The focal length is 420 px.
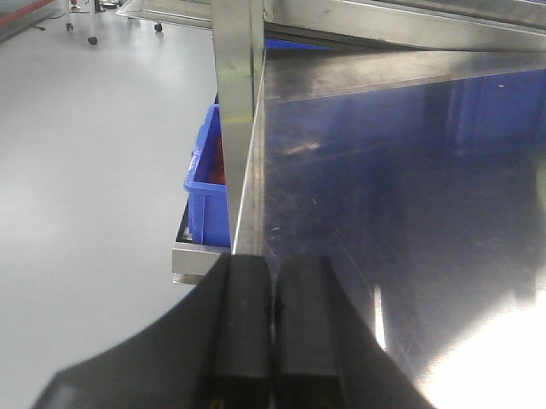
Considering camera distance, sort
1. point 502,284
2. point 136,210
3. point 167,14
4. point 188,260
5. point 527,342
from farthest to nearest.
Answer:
point 136,210 → point 188,260 → point 167,14 → point 502,284 → point 527,342

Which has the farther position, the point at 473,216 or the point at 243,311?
the point at 473,216

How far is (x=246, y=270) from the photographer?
0.10 metres

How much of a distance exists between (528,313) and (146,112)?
1923 millimetres

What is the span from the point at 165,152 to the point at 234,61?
1.26 meters

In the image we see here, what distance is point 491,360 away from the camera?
0.22m

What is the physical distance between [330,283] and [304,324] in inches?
0.69

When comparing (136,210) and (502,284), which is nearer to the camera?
(502,284)

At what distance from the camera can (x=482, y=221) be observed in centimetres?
31.1

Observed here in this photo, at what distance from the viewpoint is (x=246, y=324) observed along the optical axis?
8.7 cm

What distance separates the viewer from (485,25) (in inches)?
23.77

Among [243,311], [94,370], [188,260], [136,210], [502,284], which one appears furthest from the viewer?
[136,210]

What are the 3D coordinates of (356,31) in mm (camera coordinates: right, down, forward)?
(126, -213, 581)

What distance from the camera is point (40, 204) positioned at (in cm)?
145.6

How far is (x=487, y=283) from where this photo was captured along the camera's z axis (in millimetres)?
264

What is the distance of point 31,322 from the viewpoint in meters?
1.13

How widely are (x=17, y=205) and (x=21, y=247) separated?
0.21 m

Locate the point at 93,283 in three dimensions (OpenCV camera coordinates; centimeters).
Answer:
(-49.7, 28.3, 123.4)

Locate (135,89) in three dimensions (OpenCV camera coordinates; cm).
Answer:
(-63.8, -48.2, 209.2)

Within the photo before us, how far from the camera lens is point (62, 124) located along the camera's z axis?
1.59 m

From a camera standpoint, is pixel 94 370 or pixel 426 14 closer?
pixel 94 370

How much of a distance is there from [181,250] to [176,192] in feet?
1.66
